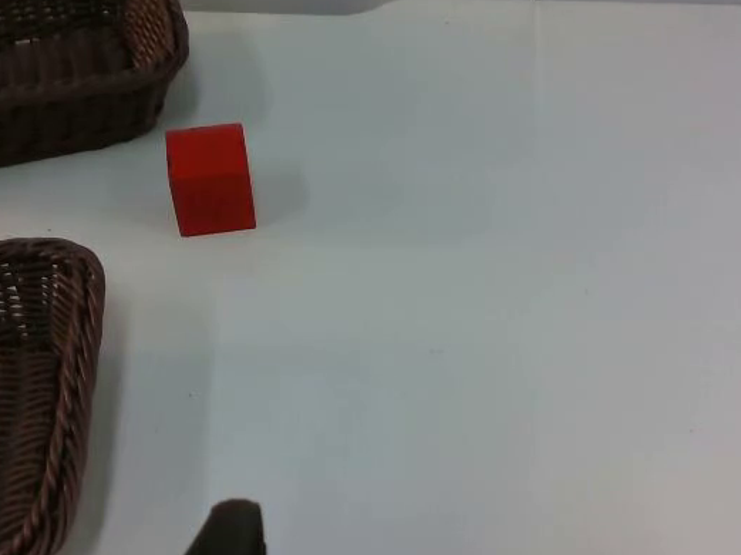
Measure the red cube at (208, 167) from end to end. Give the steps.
Real size ≈ 6.6 cm
Endpoints: (203, 127), (216, 232)
Apparent size = √((216 − 203)² + (232 − 127)²) = 106 px
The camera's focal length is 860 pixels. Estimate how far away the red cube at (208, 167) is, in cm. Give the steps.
Distance = focal length × real size / apparent size = 860 × 6.6 / 106 = 53.5 cm
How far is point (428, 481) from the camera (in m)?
0.435
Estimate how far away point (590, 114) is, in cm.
61.8
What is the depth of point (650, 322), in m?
0.494
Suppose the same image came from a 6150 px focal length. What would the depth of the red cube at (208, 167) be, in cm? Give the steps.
Distance = focal length × real size / apparent size = 6150 × 6.6 / 106 = 382.9 cm
